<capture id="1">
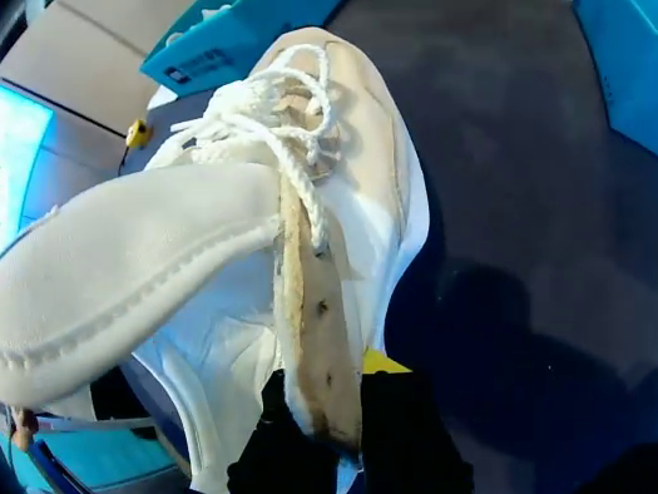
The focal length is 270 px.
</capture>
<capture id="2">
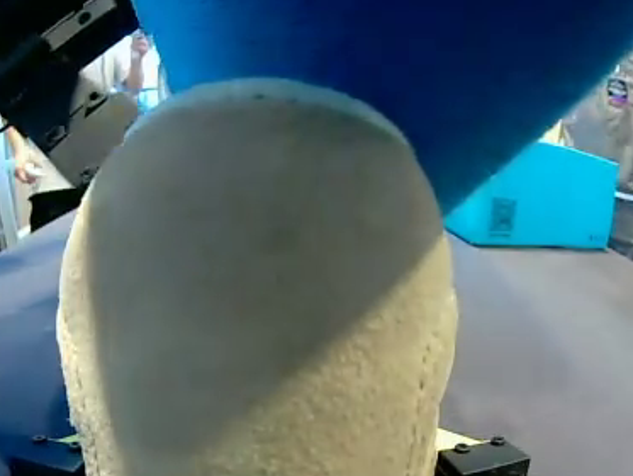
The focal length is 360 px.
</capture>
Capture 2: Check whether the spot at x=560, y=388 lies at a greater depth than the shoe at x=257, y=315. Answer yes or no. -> yes
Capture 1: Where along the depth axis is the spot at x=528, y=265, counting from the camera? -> 6.4 in, roughly.
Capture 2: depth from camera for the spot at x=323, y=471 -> It's roughly 1.7 in from the lens.
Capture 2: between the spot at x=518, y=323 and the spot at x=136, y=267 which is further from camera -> The farther one is the spot at x=518, y=323.
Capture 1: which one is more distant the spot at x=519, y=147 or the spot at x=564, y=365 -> Farther: the spot at x=519, y=147
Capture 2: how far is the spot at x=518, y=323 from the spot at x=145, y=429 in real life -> Looks like 10.1 in.
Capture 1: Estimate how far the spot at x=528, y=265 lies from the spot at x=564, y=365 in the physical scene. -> Straight line: 3.7 in.
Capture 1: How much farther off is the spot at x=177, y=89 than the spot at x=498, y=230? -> by 10.2 in
